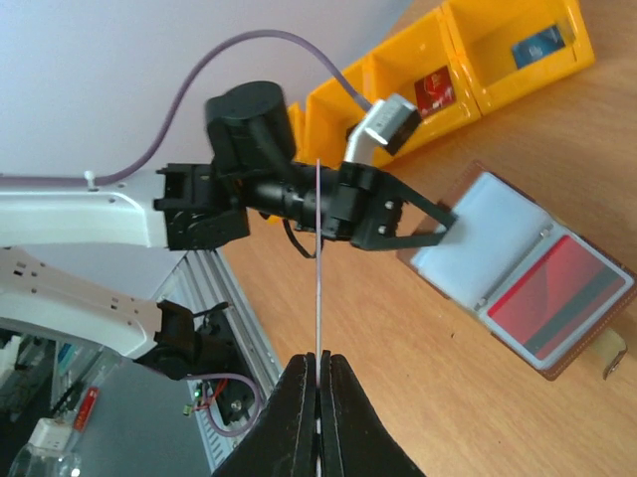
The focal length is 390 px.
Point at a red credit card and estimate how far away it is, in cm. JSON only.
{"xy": [569, 283], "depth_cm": 26.9}
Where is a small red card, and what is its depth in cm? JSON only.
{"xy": [434, 88], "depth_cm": 57.4}
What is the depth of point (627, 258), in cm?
33.6
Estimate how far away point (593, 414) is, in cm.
30.7
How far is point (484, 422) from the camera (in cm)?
35.4
